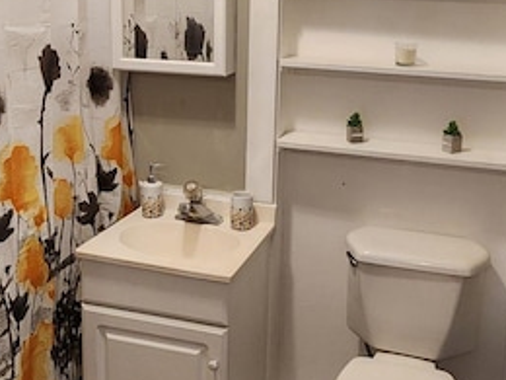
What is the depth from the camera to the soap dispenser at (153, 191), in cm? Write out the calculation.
Edges: (151, 164), (153, 218)
True size across the view ≈ 17.9 cm
Apparent size = √((153 - 151)² + (218 - 164)²) = 54 px
Focal length ≈ 660 px
Distance from the camera = focal length × true size / apparent size = 660 × 17.9 / 54 = 218.8 cm
